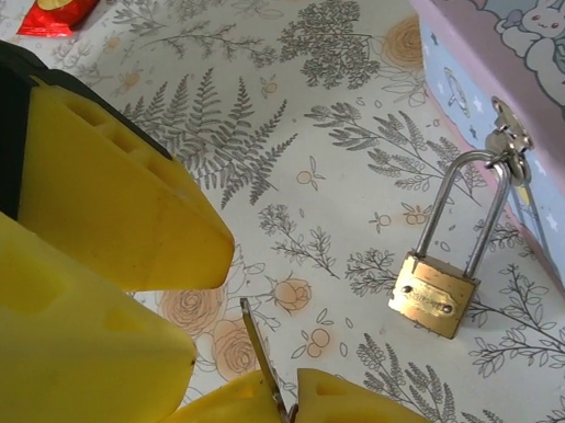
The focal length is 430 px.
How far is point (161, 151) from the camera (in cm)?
12.3
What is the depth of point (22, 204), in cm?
11.0
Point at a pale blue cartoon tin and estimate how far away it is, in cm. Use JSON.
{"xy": [534, 38], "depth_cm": 13.5}
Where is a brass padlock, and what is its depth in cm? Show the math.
Location: (434, 292)
Opposite edges: (418, 321), (498, 154)
Apparent span = sqrt((498 - 418)**2 + (321 - 154)**2) = 185 px
Physical span ~ 7.1 cm
Depth = focal length * physical span / apparent span = 430 * 7.1 / 185 = 16.5 cm
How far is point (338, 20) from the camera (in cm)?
27.4
